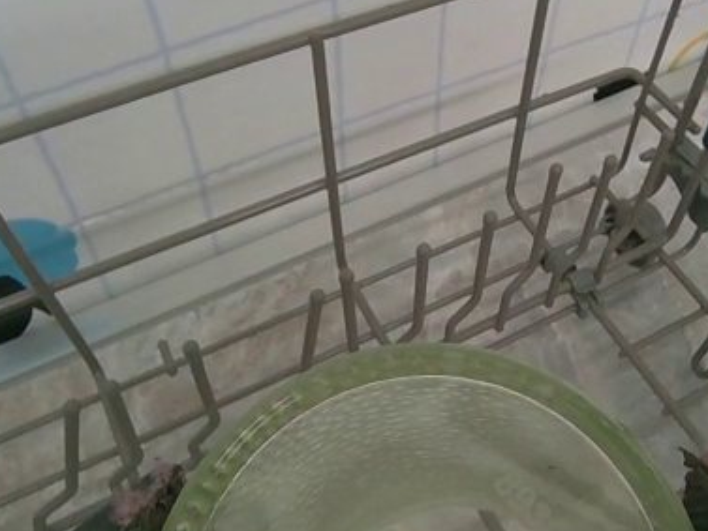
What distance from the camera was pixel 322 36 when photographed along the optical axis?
0.232 meters

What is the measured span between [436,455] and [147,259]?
0.329 metres

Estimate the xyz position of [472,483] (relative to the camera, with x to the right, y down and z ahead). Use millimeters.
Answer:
(15, 27, 90)

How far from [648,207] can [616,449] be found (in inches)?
11.34

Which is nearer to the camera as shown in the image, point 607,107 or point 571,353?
point 571,353

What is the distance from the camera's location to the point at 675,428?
1.045 feet

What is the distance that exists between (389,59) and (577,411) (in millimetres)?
312

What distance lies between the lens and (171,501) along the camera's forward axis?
0.090m

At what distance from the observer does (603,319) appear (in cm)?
30.8

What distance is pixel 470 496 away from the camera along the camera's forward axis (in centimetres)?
9.0

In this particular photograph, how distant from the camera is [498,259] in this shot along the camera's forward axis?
369 millimetres

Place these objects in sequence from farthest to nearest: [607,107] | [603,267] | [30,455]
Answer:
1. [607,107]
2. [30,455]
3. [603,267]

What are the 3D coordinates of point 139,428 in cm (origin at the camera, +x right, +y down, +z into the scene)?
(-9.4, 7.2, 33.7)

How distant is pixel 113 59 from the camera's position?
308mm

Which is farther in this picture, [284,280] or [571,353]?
[284,280]

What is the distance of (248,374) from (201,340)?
0.032 metres

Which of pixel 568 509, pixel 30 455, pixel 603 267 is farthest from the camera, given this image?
pixel 30 455

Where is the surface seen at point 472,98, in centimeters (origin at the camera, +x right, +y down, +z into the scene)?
(6.9, -9.8, 42.4)

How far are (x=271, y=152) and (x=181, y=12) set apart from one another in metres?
0.095

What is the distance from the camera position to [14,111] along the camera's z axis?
30.7cm

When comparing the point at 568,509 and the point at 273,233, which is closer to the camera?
the point at 568,509

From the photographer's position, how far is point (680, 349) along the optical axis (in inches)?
13.41

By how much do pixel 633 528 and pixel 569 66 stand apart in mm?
403
